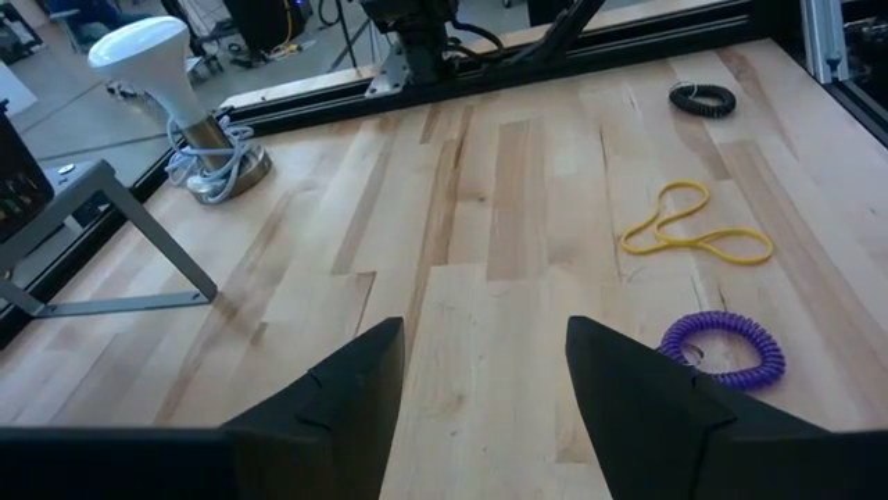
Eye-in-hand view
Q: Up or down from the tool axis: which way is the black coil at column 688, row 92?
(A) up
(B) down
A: A
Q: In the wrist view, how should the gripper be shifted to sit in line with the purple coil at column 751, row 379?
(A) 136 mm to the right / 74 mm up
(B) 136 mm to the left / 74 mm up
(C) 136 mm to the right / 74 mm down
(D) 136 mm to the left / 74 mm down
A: C
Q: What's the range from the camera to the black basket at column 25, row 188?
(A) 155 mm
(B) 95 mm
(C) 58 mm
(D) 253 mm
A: D
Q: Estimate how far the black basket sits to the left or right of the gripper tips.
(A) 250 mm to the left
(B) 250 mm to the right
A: A
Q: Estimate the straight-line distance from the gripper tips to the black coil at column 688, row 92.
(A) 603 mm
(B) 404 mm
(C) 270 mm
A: B
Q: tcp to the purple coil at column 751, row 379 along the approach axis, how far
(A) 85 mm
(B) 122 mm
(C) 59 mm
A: A
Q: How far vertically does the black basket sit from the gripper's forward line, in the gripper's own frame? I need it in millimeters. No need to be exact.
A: 5 mm up
